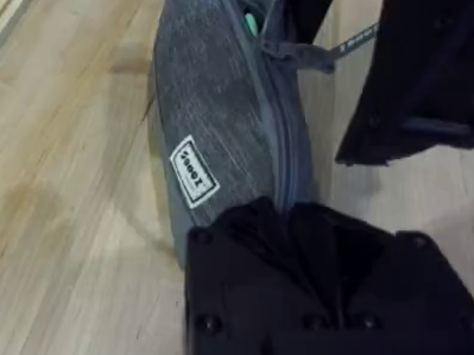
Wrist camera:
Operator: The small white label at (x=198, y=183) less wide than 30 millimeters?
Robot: yes
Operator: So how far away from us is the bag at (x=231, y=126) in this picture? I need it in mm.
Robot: The camera is 213 millimeters from the bag at (x=231, y=126).
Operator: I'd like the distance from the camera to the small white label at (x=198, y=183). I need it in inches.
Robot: The camera is 9.0 inches from the small white label at (x=198, y=183).
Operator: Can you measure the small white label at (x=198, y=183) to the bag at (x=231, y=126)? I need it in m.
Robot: They're about 0.036 meters apart.
